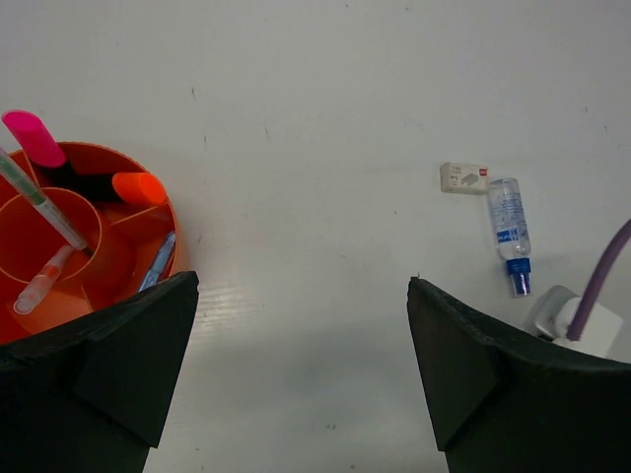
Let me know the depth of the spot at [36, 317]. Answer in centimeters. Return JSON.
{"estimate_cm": 28.8}
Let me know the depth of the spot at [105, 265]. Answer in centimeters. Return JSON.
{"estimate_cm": 26.0}
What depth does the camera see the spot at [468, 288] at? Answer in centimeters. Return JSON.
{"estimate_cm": 41.7}
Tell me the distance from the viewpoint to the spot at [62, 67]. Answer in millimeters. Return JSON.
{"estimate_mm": 378}
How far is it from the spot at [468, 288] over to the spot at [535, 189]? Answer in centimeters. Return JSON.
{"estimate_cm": 16.1}
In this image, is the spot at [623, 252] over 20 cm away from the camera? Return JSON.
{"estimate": true}
